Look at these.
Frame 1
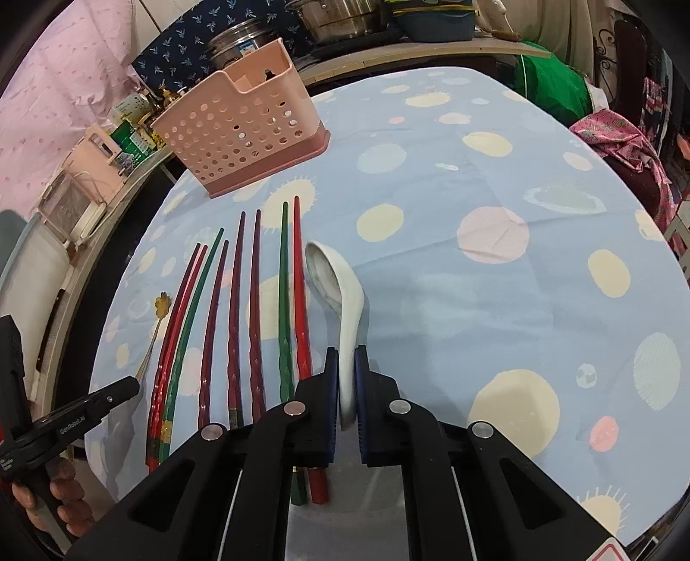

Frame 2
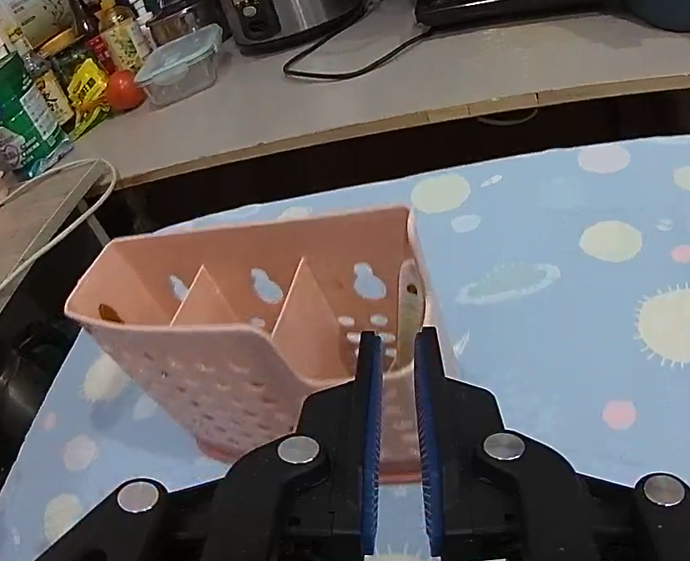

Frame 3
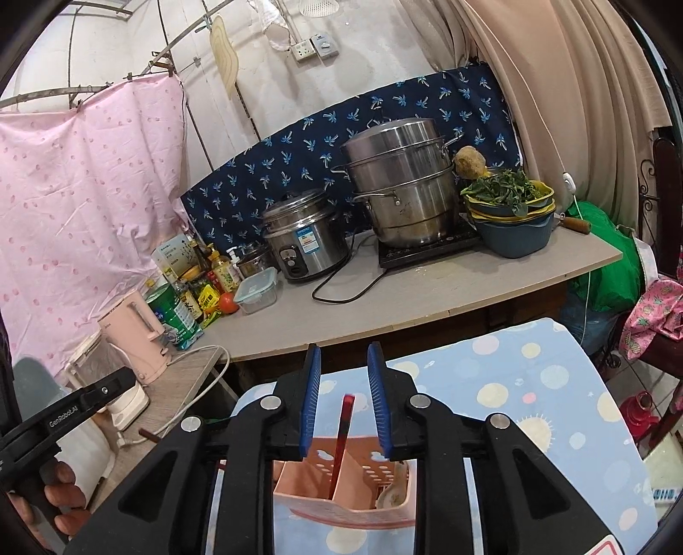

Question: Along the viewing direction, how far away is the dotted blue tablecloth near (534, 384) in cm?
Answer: 29.1 centimeters.

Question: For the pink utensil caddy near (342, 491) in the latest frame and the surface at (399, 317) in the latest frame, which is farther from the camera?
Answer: The surface at (399, 317) in the latest frame.

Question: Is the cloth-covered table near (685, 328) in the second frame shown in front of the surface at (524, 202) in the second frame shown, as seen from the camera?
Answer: Yes.

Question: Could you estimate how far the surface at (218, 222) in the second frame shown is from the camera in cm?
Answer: 54.8 centimeters.

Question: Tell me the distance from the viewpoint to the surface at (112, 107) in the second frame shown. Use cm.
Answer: 84.4 centimeters.

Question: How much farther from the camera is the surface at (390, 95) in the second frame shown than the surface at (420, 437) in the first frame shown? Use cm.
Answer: 49.0 centimeters.

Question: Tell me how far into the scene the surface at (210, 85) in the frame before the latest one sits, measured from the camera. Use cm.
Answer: 77.8 centimeters.

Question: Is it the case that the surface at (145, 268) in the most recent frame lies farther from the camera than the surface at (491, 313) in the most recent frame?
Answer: Yes.

